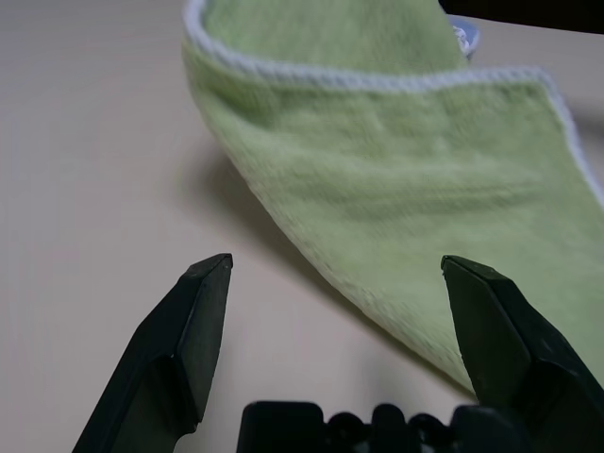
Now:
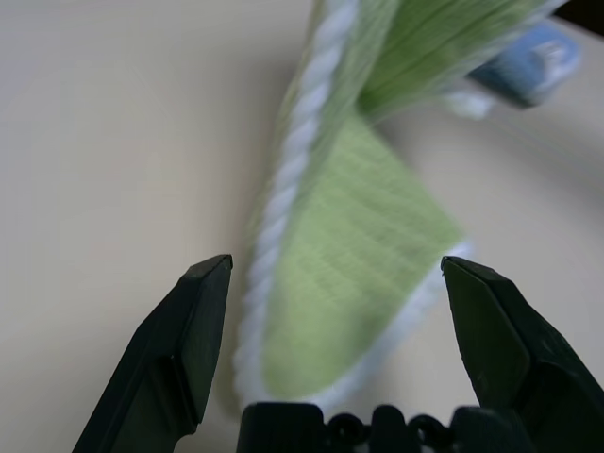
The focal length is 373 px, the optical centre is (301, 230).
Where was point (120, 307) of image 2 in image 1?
[193, 243]
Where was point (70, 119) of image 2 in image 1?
[117, 147]
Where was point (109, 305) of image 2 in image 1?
[185, 243]
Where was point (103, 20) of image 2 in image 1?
[117, 83]
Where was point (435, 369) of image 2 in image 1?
[423, 240]
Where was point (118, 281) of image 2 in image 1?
[186, 230]
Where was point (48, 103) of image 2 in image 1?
[97, 140]
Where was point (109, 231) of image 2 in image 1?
[169, 205]
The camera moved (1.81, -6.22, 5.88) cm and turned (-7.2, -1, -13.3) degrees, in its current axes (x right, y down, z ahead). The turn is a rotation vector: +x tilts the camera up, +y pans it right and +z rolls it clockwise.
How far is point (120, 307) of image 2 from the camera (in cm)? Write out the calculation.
In image 1: (193, 243)
Lens distortion: small
Without the rotation = (193, 243) rotated by (7.2, 1, 13.3) degrees = (205, 172)
Disparity in y = 172 − 307 = -135 px
Pixels from centre = 172 − 230 = -58 px
Depth = (focal length × move down − pixels from centre × move ahead) ÷ disparity = (373 × (-6.22) − (-58) × 5.88) ÷ (-135) = (-2320.06 − (-341.04)) ÷ (-135) = -1979.02 ÷ (-135) = 14.7 cm
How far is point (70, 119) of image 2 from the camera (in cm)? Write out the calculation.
In image 1: (117, 147)
Lens distortion: small
Without the rotation = (117, 147) rotated by (7.2, 1, 13.3) degrees = (147, 56)
Disparity in x = 147 − 70 = 77 px
Pixels from centre = 147 − 301 = -154 px
Depth = (focal length × move right − pixels from centre × move ahead) ÷ disparity = (373 × 1.81 − (-154) × 5.88) ÷ 77 = (675.13 − (-905.52)) ÷ 77 = 1580.65 ÷ 77 = 20.5 cm
